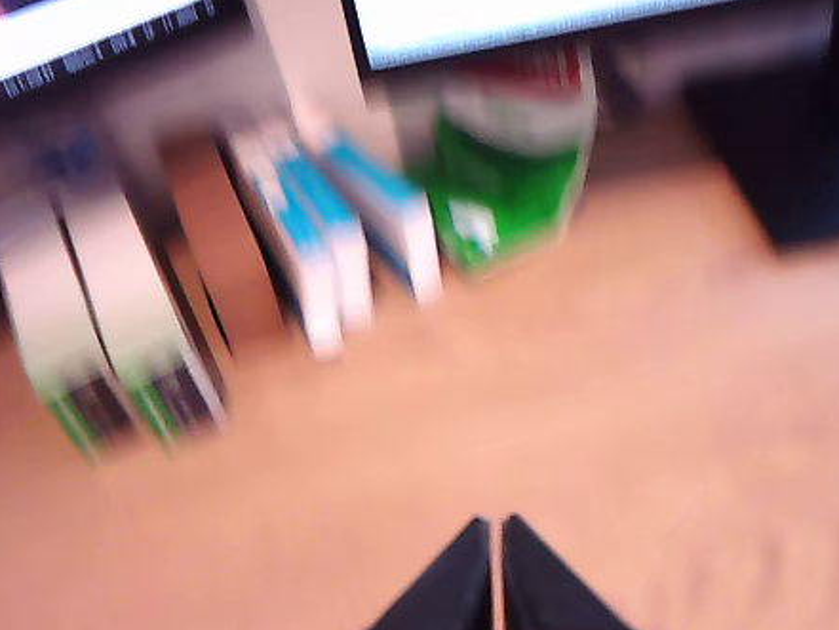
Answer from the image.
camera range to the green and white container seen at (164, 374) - 36.2 centimeters
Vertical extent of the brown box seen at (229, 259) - 5.2 centimeters
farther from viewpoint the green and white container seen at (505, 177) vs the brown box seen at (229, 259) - the green and white container
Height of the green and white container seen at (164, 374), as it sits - 4.9 centimeters
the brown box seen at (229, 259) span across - 2.7 centimeters
